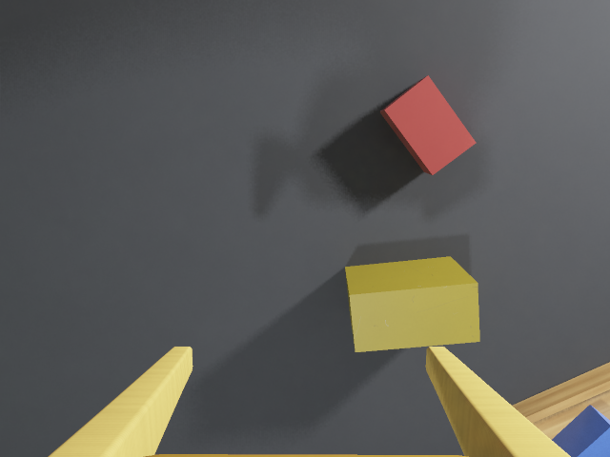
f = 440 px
Q: Please estimate how far pixel [275, 283] lies from the block at [412, 305]. [cm] No need to be exact.
A: 9
Q: If you stretched a string from pixel [311, 295] straight to pixel [66, 411], how long would it be? [cm] No need to be exact.
A: 19
Q: How far into the scene is the block at [412, 305], counting from the camera? [cm] No need to be exact.
A: 23
